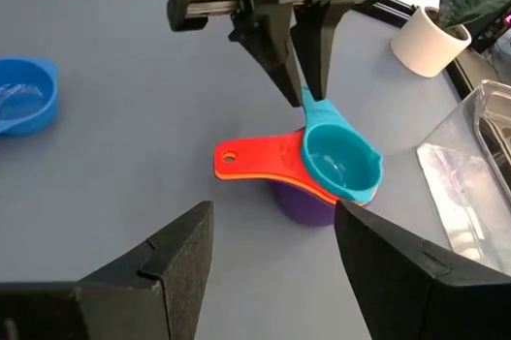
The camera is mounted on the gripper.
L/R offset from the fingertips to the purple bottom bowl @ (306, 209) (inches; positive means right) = +1.4
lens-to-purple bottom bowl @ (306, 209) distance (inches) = 10.8
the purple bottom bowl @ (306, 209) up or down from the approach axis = down
